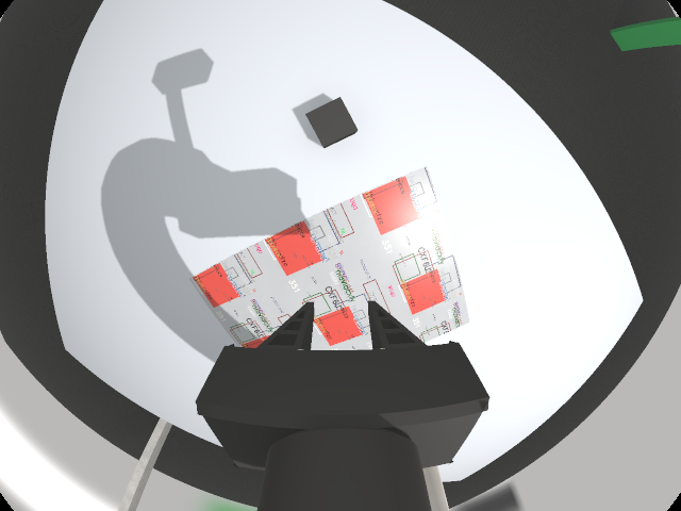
The distance from the fingertips to the block at (332, 122) is 5.7 in.
In the wrist camera view, aligning the jaws with pixel (111, 174) takes a move of 11.4 in to the left and 4.4 in up.
To be in line with pixel (444, 317), the fingertips should slide 5.2 in to the right.
Of pixel (446, 274) and the sheet of paper at (346, 272), the one the claw is nearest to is the sheet of paper at (346, 272).
The along-axis distance from the fingertips to pixel (444, 317) works out to 4.2 in.
